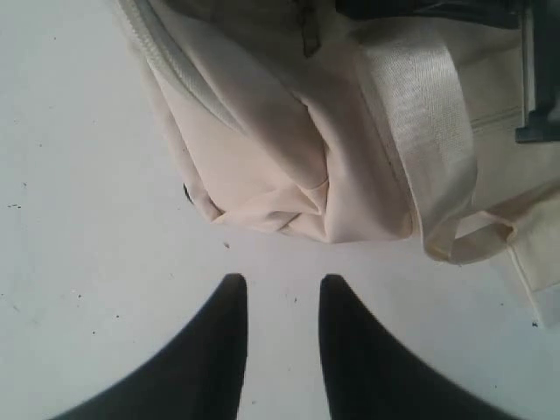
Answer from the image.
Input: How far is the spot at pixel column 316, row 334 from me, looking through this camera? Report lengths in inches.
Output: 11.3 in
Input: Range to the spot at pixel column 31, row 35? Report lengths in inches.
Output: 13.4 in
Input: Could you check which is nearer to the camera, the spot at pixel column 31, row 341 or the spot at pixel column 84, row 79?
Output: the spot at pixel column 31, row 341
Input: What distance is the spot at pixel column 52, row 382 from the camera at? Report lengths in inches.
Output: 10.9 in
Input: Which is the more distant of the spot at pixel column 220, row 314 and the spot at pixel column 368, row 296?
Output: the spot at pixel column 368, row 296
Input: Say how far the spot at pixel column 31, row 341 is from the spot at pixel column 316, row 334. Report lengths in inches.
Output: 7.3 in
